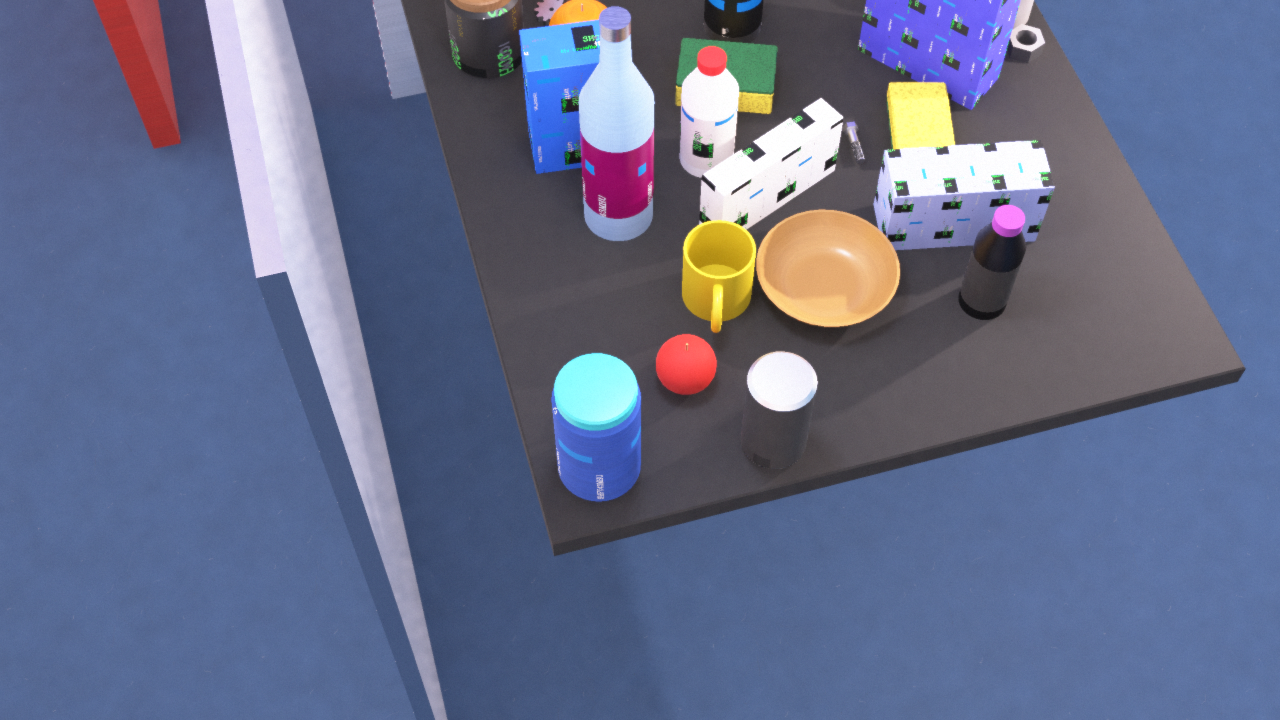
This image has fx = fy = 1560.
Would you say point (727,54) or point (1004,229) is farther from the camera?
point (727,54)
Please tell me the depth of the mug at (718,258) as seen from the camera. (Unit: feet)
5 feet
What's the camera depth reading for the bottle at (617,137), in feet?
5 feet
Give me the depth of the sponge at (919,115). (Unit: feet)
6 feet
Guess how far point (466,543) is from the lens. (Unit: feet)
8 feet
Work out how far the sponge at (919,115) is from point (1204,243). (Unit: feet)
4 feet
